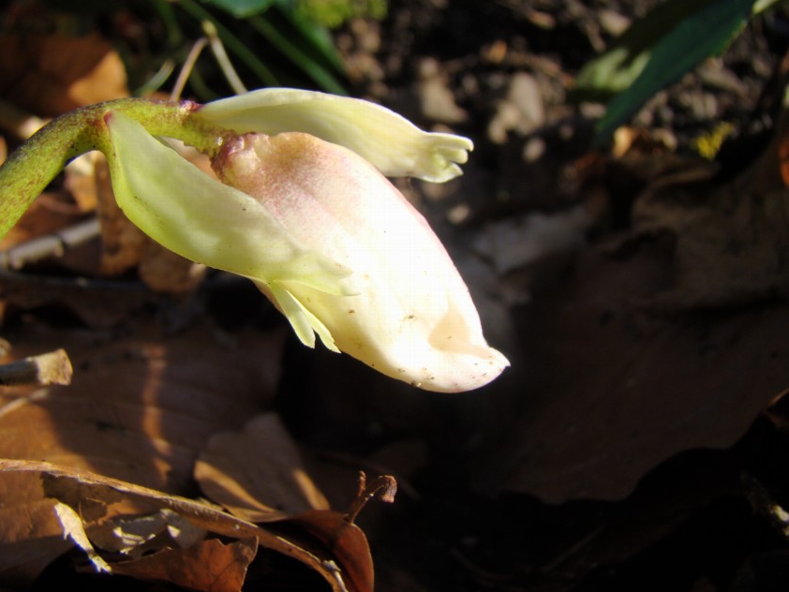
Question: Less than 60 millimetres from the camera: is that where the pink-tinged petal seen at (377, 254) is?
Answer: no

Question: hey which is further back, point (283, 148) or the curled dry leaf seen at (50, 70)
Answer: curled dry leaf seen at (50, 70)

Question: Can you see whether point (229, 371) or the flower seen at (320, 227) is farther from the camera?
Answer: point (229, 371)

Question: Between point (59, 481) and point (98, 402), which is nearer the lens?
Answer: point (59, 481)

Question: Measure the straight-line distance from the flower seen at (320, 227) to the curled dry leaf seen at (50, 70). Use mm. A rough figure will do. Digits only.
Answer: 93

